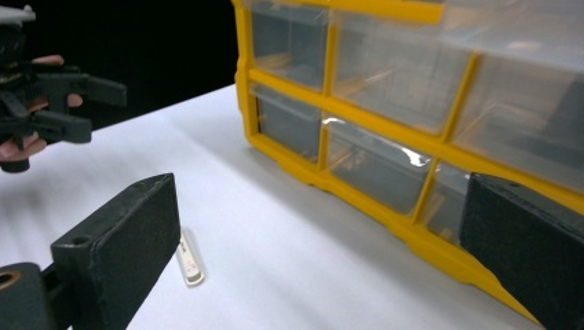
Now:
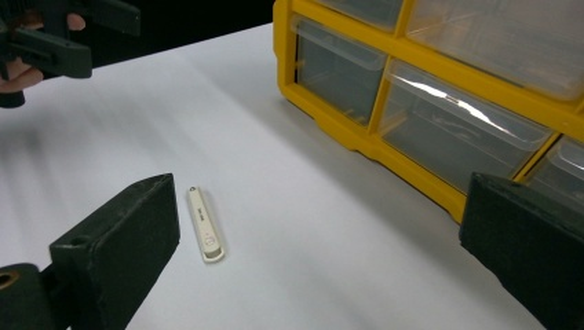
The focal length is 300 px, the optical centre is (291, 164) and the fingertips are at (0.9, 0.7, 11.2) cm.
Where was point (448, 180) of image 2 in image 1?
[383, 202]
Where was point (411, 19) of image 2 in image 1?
[333, 83]
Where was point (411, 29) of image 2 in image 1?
[334, 90]
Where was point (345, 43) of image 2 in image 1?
[290, 101]
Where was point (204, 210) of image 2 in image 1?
[185, 243]
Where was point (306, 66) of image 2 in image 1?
[266, 119]
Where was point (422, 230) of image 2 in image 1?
[367, 244]
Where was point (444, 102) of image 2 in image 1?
[365, 142]
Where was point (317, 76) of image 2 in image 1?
[275, 127]
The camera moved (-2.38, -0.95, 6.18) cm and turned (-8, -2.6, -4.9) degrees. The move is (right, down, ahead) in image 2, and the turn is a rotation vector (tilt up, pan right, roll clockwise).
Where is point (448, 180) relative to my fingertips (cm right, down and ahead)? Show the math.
Match in image 1: (383, 202)
Lens distortion: small
Corrected for the turn = (383, 202) rotated by (8, 2.6, 4.9) degrees = (395, 169)
Parallax in x = 395 - 448 = -53 px
Pixels from centre = 395 - 291 = 104 px
Depth = (focal length × move right - pixels from centre × move ahead) / parallax = (300 × (-2.38) - 104 × 6.18) / (-53) = (-714 - 642.72) / (-53) = -1356.72 / (-53) = 25.6 cm
Right of the camera ≈ 13.5 cm
Down from the camera ≈ 1.4 cm
From the fingertips = (right, down, depth) - fingertips = (13.5, 1.4, 25.6) - (0.9, 0.7, 11.2) = (12.6, 0.7, 14.4) cm
Between the fingers? no
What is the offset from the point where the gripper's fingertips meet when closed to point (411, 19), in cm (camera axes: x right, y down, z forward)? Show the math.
Match in image 1: (333, 83)
Lens distortion: small
Corrected for the turn = (333, 83) rotated by (8, 2.6, 4.9) degrees = (358, 40)
Parallax in x = 358 - 411 = -53 px
Pixels from centre = 358 - 291 = 67 px
Depth = (focal length × move right - pixels from centre × move ahead) / parallax = (300 × (-2.38) - 67 × 6.18) / (-53) = (-714 - 414.06) / (-53) = -1128.06 / (-53) = 21.3 cm
Right of the camera = (x - centre x) × depth / focal length = (411 - 291) × 21.3 / 300 = 8.5 cm
Down from the camera = (y - centre y) × depth / focal length = (19 - 164) × 21.3 / 300 = -10.3 cm
From the fingertips = (right, down, depth) - fingertips = (8.5, -10.3, 21.3) - (0.9, 0.7, 11.2) = (7.6, -11.0, 10.1) cm
Between the fingers? no
